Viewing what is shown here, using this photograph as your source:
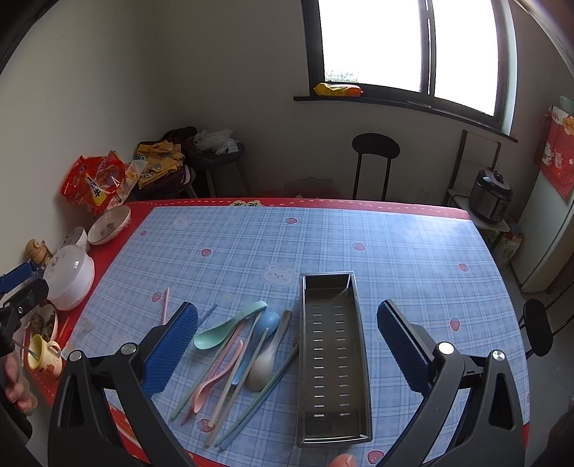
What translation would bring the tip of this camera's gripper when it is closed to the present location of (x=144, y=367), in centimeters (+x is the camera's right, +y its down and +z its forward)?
(-5.5, 1.2, -6.8)

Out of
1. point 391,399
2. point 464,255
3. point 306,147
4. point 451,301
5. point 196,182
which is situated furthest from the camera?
point 306,147

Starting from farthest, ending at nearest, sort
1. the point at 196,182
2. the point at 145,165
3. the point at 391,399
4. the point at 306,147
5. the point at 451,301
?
the point at 306,147 > the point at 196,182 > the point at 145,165 > the point at 451,301 > the point at 391,399

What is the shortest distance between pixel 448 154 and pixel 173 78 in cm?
175.5

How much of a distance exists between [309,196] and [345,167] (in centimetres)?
28.0

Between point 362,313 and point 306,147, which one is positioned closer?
point 362,313

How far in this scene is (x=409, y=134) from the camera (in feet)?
3.33

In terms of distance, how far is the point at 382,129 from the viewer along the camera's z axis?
1037 millimetres

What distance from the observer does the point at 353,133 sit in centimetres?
108.7

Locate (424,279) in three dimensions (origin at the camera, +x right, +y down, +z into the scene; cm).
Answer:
(28.8, 8.4, 38.7)

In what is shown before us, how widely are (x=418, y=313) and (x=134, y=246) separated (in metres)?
0.73

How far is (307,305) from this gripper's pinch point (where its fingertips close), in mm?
268

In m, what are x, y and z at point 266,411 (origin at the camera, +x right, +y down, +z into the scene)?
(-0.028, 0.252, 0.252)

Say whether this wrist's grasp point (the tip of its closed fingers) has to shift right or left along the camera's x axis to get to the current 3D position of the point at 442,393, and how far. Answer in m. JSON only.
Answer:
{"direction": "right", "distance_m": 0.047}

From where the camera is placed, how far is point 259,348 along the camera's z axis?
321mm

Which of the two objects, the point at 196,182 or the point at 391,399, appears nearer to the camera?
the point at 391,399

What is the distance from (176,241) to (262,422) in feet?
1.56

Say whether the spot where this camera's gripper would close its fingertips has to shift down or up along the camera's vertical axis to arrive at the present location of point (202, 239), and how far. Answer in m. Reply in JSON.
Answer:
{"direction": "up", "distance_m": 0.037}

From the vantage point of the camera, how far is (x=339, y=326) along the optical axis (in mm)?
344

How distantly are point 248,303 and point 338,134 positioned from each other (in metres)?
1.06

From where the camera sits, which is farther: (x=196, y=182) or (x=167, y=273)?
(x=196, y=182)

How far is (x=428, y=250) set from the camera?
1.442ft

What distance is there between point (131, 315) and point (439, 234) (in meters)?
0.77

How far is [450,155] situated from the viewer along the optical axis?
102.3 cm

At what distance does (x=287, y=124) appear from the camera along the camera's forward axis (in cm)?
111.7

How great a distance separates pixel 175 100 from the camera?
1045 mm

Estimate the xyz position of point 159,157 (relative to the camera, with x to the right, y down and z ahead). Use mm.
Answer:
(-628, -405, 912)
